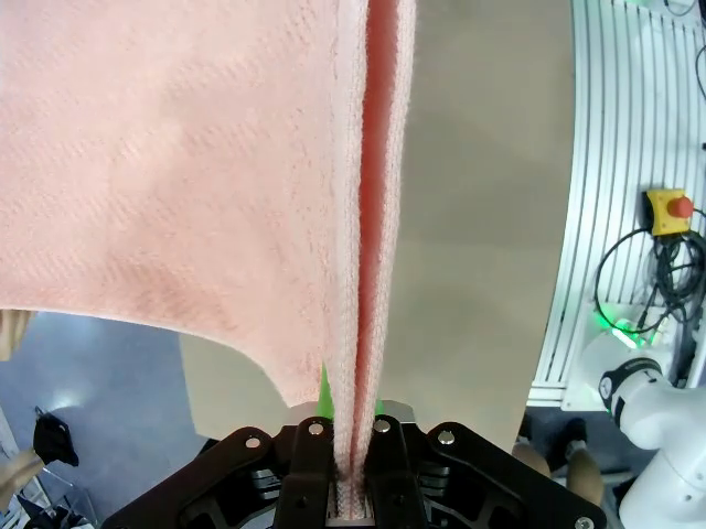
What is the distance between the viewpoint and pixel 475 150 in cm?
50.1

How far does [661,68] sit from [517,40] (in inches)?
14.72

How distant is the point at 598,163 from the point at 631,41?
0.261m

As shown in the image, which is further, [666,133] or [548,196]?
[666,133]

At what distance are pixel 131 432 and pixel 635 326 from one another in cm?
236.7

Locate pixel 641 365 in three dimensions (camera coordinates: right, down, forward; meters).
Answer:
(0.490, 0.160, 0.536)

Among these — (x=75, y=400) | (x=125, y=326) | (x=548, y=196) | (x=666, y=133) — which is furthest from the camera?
(x=75, y=400)

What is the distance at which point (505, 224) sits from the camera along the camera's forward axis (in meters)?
0.521

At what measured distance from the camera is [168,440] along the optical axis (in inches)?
74.25

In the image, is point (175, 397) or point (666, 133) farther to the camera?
point (175, 397)

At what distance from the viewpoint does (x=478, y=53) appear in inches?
18.26

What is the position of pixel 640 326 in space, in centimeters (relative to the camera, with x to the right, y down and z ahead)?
(55.3, 10.7, 61.9)

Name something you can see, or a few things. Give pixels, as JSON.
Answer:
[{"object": "towel", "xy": [178, 165]}]

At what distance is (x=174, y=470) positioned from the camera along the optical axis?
1.951 metres

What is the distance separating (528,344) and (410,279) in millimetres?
211

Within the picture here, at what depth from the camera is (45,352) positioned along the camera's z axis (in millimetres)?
1885

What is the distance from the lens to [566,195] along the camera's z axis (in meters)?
0.497

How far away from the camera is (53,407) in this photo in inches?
79.27
